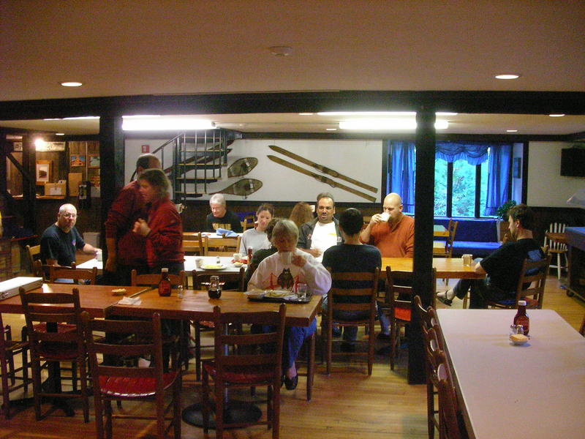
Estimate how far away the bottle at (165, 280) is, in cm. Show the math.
Endpoints: (164, 267), (164, 296)
Actual size: about 20.3 cm
Apparent size = 296 - 267 = 29 px
Focal length: about 640 px
Distance from the camera = focal length * actual size / apparent size = 640 * 20.3 / 29 = 448.0 cm
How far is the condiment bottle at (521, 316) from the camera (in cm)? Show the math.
Endpoints: (524, 300), (524, 335)
Actual size: about 19.5 cm
Apparent size = 335 - 300 = 35 px
Distance from the camera = focal length * actual size / apparent size = 640 * 19.5 / 35 = 356.6 cm
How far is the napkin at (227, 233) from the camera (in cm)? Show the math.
Endpoints: (215, 231), (238, 235)
Actual size: about 31.1 cm
Apparent size = sqrt((238 - 215)^2 + (235 - 231)^2) = 23 px
Distance from the camera = focal length * actual size / apparent size = 640 * 31.1 / 23 = 865.4 cm
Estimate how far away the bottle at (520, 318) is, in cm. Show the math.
Endpoints: (524, 300), (524, 335)
Actual size: about 19.5 cm
Apparent size = 335 - 300 = 35 px
Distance from the camera = focal length * actual size / apparent size = 640 * 19.5 / 35 = 356.6 cm
